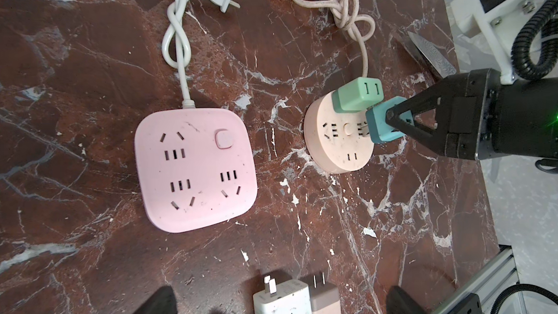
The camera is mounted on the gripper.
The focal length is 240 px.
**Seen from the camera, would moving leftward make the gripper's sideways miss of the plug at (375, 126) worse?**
yes

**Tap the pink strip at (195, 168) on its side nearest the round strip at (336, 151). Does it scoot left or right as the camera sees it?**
left

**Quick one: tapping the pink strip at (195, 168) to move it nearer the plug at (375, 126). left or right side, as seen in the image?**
left

